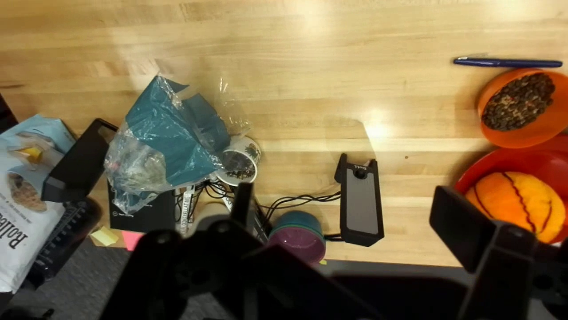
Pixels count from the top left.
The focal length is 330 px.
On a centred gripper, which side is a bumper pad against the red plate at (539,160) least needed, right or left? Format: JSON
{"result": "left"}
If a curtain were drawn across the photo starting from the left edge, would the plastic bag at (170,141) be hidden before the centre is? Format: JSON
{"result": "yes"}
